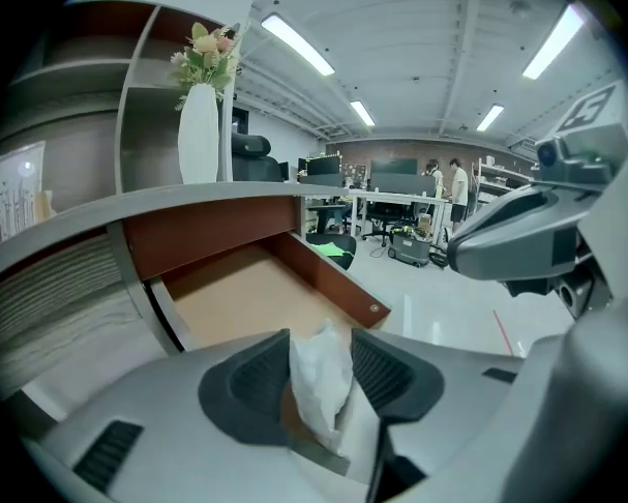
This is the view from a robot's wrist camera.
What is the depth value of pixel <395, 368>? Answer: 0.058 meters
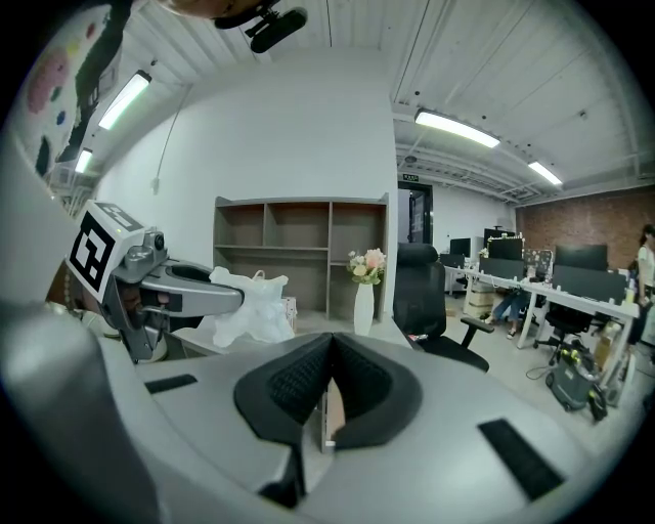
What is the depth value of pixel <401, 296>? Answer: 1.034 meters
